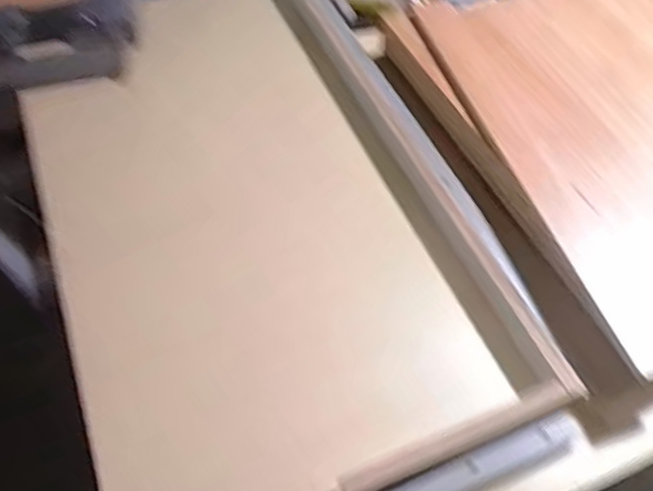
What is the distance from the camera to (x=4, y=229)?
1338 millimetres

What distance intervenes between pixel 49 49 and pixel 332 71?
0.378 meters

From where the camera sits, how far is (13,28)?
0.877 m

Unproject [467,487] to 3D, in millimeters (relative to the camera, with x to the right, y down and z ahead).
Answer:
(125, 214, 556)

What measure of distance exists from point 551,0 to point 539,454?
2.116 feet

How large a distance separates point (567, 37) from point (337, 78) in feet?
1.060

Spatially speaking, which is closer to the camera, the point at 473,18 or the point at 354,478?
the point at 354,478

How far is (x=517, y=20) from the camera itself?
873 mm

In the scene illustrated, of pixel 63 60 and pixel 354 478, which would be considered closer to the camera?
pixel 354 478

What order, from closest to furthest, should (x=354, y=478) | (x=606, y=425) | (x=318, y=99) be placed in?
(x=354, y=478) < (x=606, y=425) < (x=318, y=99)

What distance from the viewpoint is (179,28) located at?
36.56 inches

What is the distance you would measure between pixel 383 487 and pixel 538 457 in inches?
5.84

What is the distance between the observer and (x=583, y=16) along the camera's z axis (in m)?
0.886

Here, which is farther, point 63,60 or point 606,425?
point 63,60

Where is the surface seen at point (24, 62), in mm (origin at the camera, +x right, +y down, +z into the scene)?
(-398, -241, 866)

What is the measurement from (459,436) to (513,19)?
597mm

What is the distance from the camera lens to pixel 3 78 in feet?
2.793

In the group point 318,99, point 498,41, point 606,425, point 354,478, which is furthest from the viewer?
point 318,99

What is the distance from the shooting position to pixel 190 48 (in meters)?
0.915

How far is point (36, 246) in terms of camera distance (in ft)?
4.462

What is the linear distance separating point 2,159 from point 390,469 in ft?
3.458

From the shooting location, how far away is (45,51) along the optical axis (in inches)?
34.06

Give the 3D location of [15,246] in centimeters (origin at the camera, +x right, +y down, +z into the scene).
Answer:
(-65.3, 0.3, 137.7)
